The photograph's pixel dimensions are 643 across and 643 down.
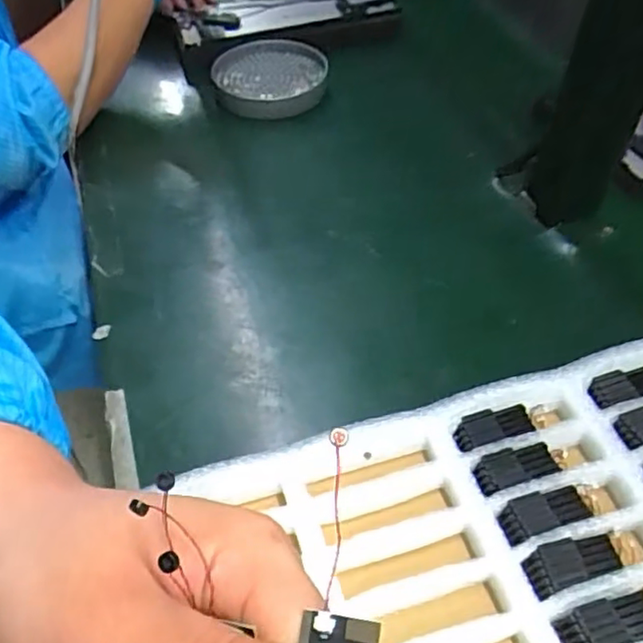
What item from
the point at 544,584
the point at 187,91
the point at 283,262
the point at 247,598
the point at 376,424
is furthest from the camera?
the point at 187,91

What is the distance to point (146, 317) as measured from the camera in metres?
0.45

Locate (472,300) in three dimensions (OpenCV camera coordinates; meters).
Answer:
(0.110, -0.015, 0.466)

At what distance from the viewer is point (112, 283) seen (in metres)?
0.47

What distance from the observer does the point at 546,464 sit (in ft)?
1.03

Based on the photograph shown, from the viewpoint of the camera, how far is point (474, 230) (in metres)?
0.52

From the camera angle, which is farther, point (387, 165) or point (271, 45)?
point (271, 45)

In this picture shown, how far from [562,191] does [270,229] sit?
234 mm

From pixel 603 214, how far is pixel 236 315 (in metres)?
0.30

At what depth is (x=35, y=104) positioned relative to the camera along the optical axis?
0.53 m

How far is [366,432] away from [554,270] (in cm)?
24.8

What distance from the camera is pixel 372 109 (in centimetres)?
65.9

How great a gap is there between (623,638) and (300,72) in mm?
590

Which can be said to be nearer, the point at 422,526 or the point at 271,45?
the point at 422,526

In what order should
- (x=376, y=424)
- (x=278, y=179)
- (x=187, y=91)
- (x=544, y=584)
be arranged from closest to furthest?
(x=544, y=584), (x=376, y=424), (x=278, y=179), (x=187, y=91)

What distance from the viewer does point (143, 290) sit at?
0.47 meters

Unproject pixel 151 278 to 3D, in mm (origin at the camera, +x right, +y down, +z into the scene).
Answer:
(-132, -34, 479)

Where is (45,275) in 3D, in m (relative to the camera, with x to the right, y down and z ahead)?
(-0.333, -0.056, 0.735)

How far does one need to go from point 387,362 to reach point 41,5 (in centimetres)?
82.0

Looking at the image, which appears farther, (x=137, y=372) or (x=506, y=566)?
(x=137, y=372)

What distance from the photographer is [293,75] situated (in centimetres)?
66.9

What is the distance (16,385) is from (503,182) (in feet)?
1.46

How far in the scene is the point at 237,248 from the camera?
1.658 ft
